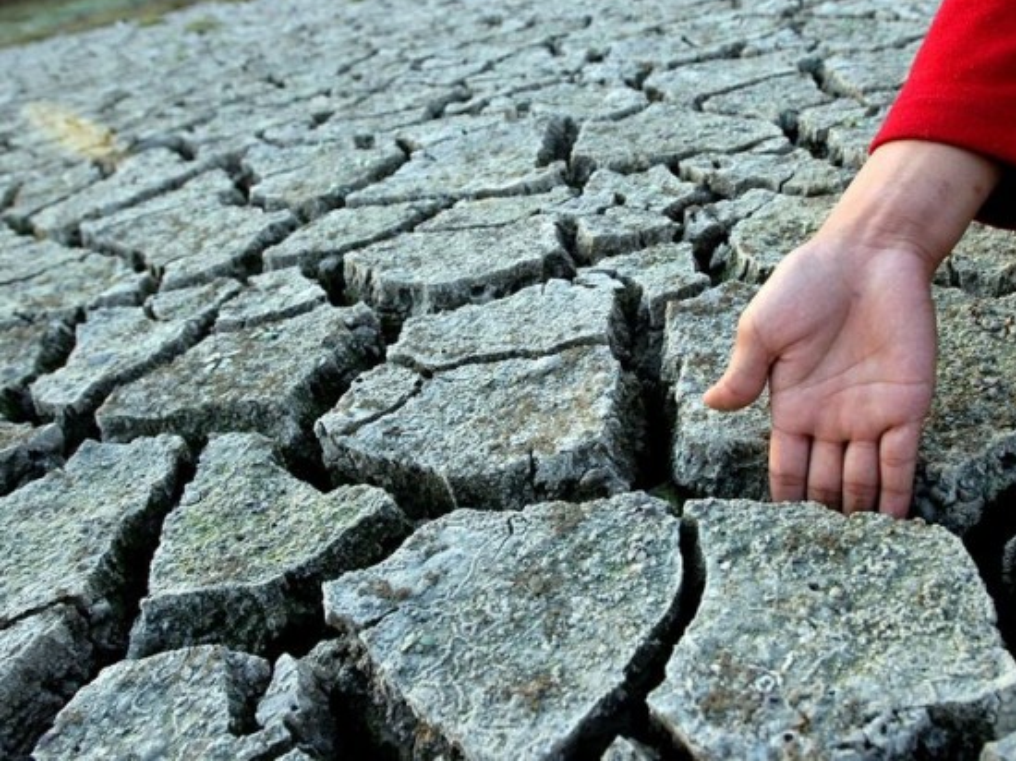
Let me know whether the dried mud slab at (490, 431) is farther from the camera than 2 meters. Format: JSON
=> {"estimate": false}
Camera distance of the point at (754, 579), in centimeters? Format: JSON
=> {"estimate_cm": 63}
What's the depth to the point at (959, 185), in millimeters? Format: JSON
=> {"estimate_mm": 673}
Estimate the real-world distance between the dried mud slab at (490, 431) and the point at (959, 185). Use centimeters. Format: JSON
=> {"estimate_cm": 24}
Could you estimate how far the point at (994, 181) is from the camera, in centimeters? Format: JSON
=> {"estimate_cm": 68}
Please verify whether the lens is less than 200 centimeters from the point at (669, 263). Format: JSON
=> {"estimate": true}
